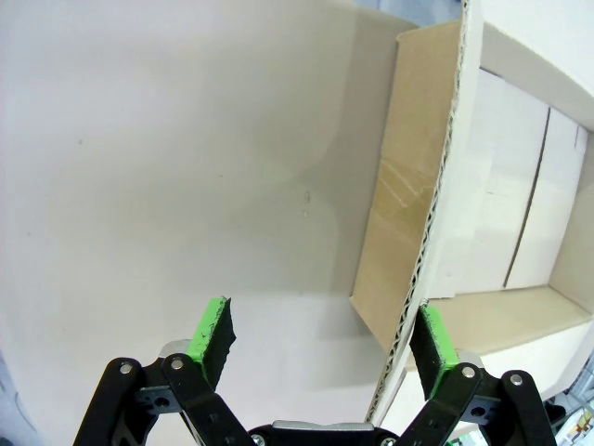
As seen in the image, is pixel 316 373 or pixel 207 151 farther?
pixel 316 373

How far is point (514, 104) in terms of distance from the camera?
291 mm

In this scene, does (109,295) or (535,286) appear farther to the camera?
(535,286)

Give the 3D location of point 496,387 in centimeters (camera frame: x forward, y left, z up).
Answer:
(8.7, -6.4, -5.1)

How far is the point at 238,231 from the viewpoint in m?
0.274

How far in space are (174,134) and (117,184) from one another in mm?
60

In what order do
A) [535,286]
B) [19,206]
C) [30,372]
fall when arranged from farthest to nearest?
[535,286] → [30,372] → [19,206]

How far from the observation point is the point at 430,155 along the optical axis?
0.652 ft

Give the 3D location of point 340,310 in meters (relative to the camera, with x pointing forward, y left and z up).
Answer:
(0.325, -0.042, -0.082)

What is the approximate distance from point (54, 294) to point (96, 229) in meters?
0.085

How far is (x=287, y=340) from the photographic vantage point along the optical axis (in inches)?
12.71

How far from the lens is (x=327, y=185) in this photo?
0.278 metres

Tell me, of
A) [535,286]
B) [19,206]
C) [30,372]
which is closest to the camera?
[19,206]

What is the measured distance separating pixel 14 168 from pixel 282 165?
0.758 ft

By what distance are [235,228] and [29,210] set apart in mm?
184

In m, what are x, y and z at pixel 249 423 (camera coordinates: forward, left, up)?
(0.355, 0.058, -0.233)

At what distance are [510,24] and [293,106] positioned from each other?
0.173 m

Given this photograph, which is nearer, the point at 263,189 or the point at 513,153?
the point at 263,189

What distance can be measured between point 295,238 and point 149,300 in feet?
0.462

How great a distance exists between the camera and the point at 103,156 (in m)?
0.227

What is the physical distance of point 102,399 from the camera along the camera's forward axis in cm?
7.6

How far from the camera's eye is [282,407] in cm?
35.6

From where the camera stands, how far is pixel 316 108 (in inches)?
10.03
